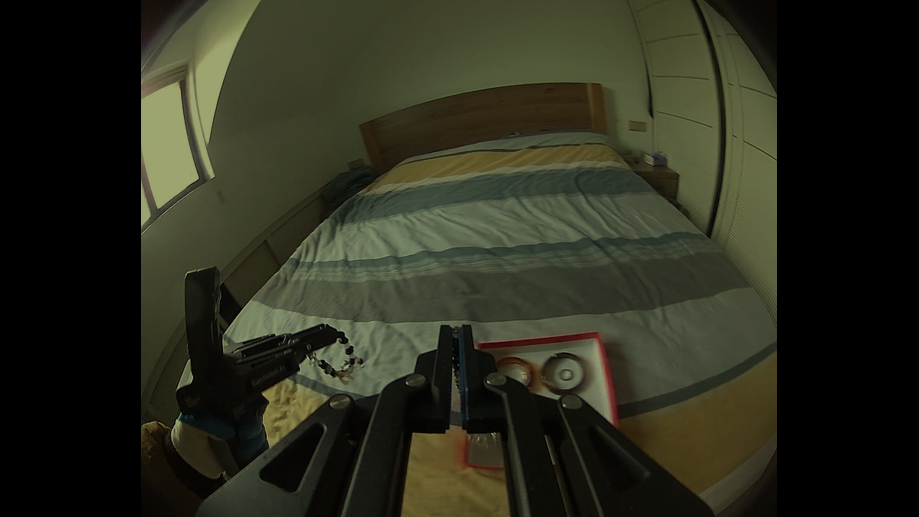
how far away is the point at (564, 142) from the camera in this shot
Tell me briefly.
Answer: The depth is 3.9 ft.
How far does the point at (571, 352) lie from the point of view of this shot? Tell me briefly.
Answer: Estimated at 1.2 ft.
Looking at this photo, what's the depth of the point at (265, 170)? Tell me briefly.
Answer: It's roughly 4.0 ft from the lens.
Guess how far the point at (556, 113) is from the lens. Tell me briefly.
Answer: 4.4 ft from the camera.
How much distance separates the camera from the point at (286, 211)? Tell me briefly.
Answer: Maybe 4.7 ft.
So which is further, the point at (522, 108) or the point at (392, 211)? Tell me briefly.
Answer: The point at (522, 108) sits farther back.
